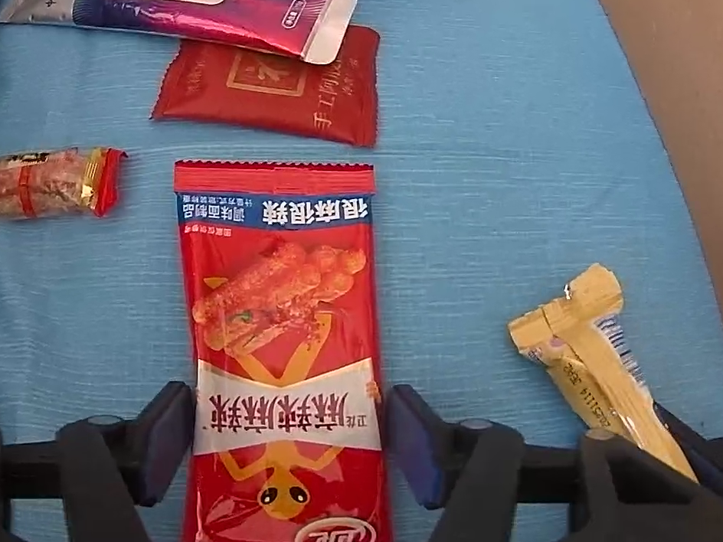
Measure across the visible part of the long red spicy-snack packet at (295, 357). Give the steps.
Physical span: about 4.9 cm
Edges: (195, 360), (378, 355)
Span in pixels = sqrt((378 - 195)^2 + (360 - 355)^2) = 183 px
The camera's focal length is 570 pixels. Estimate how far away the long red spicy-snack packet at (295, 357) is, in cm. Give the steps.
Depth = focal length * physical span / span in pixels = 570 * 4.9 / 183 = 15.3 cm
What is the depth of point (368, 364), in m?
0.151
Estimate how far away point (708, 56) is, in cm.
16.4
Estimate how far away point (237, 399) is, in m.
0.145
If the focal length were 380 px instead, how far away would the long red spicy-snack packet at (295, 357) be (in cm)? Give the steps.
Depth = focal length * physical span / span in pixels = 380 * 4.9 / 183 = 10.2 cm
